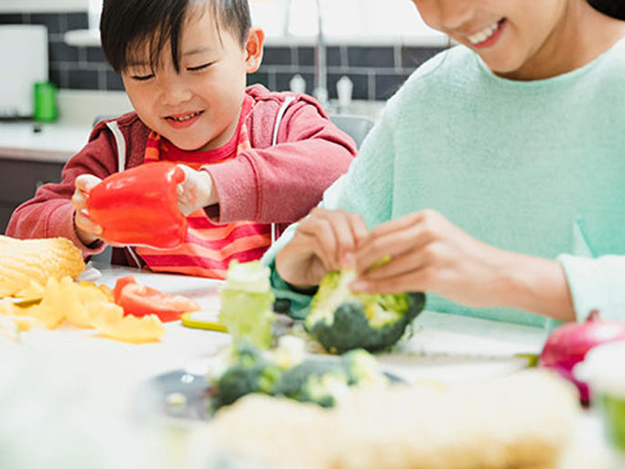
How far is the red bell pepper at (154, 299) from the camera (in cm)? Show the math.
Edge pixels: (117, 279), (196, 311)
Physical size ≈ 10.1 cm
Apparent size = √((196 − 117)² + (311 − 279)²) = 85 px
Focal length ≈ 1040 px
Depth = focal length × physical size ÷ apparent size = 1040 × 10.1 ÷ 85 = 123.6 cm
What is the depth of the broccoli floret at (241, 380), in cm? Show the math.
Edge pixels: (208, 391), (282, 368)
Physical size ≈ 6.0 cm
Apparent size = √((282 − 208)² + (391 − 368)²) = 77 px
Depth = focal length × physical size ÷ apparent size = 1040 × 6.0 ÷ 77 = 81.0 cm
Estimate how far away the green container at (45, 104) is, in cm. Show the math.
Edge pixels: (45, 81), (45, 123)
Physical size ≈ 15.9 cm
Apparent size = 123 − 81 = 42 px
Depth = focal length × physical size ÷ apparent size = 1040 × 15.9 ÷ 42 = 393.7 cm
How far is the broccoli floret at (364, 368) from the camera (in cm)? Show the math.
Edge pixels: (358, 349), (375, 386)
Physical size ≈ 3.2 cm
Apparent size = √((375 − 358)² + (386 − 349)²) = 41 px
Depth = focal length × physical size ÷ apparent size = 1040 × 3.2 ÷ 41 = 81.2 cm
